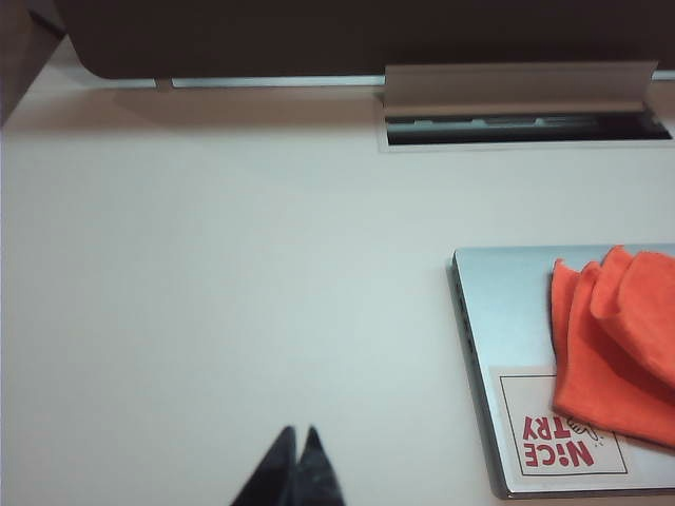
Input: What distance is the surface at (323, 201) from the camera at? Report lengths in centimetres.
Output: 55.6
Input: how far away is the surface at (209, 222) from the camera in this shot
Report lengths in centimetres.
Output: 53.4
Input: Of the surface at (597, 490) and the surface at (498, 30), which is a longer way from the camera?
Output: surface at (498, 30)
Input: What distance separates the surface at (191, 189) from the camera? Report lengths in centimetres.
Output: 57.0
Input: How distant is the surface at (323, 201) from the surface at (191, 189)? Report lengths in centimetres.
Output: 15.9
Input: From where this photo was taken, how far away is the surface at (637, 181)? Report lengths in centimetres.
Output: 57.5
